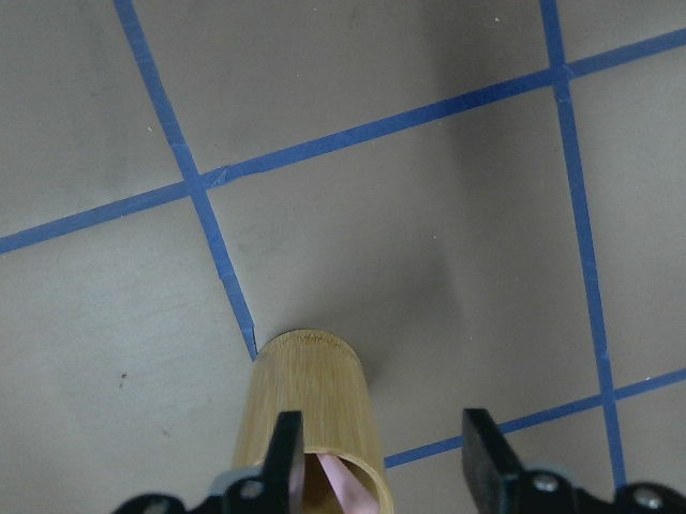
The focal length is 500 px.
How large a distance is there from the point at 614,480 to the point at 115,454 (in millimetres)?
390

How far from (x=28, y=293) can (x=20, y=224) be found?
0.05 meters

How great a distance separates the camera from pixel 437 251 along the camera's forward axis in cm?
33.4

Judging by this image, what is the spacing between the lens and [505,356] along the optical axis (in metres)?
0.36

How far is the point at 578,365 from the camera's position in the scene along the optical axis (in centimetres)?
36.7

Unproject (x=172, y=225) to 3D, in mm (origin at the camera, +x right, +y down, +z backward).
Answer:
(-114, -18, -317)

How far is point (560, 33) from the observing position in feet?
0.99

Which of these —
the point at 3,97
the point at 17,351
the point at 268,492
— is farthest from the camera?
the point at 17,351

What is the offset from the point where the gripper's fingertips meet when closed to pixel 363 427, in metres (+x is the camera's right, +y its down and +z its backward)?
(-0.003, 0.030, -0.096)

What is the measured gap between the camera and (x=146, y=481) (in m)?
0.37

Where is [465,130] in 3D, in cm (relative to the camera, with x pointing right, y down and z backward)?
(7.3, -7.8, -31.3)

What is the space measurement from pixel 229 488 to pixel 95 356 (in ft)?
0.89

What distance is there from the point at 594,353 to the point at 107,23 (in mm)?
389

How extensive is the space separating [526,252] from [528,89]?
10.6 cm

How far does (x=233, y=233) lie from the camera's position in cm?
32.2

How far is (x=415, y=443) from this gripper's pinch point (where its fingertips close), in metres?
0.23

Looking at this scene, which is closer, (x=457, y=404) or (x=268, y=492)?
(x=268, y=492)

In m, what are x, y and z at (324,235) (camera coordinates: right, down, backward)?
(-0.017, -0.012, -0.326)

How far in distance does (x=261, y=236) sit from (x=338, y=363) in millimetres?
96

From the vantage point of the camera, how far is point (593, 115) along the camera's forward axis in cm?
31.6

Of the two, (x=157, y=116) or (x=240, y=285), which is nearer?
(x=157, y=116)

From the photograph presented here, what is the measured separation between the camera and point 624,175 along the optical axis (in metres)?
0.33

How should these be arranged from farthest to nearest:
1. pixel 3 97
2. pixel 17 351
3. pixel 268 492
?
1. pixel 17 351
2. pixel 3 97
3. pixel 268 492

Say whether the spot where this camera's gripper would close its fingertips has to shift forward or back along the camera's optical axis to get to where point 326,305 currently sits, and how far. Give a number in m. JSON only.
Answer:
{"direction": "forward", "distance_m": 0.180}

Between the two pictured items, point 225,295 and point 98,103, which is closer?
point 98,103

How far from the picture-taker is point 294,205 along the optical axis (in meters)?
0.32

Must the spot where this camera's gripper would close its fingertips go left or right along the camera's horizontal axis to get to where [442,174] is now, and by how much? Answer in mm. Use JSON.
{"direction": "right", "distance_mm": 49}
